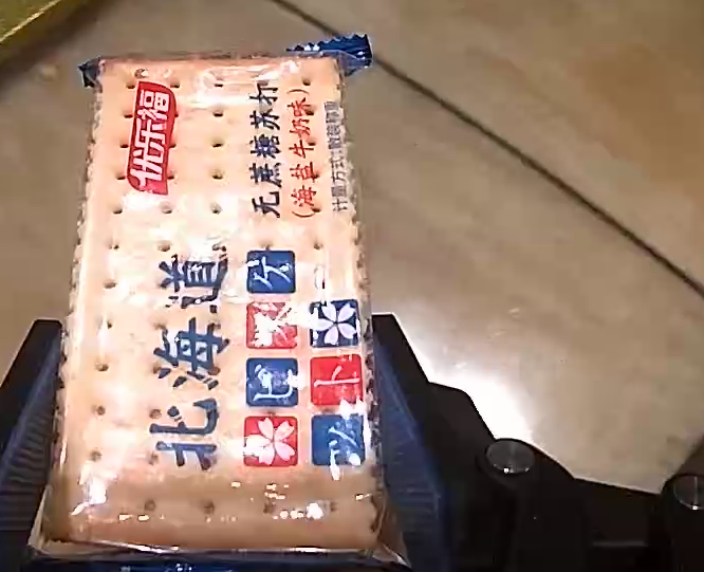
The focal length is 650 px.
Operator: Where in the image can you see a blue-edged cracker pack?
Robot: (221,253)
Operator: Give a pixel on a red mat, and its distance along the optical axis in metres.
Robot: I don't see the red mat anywhere in the frame.
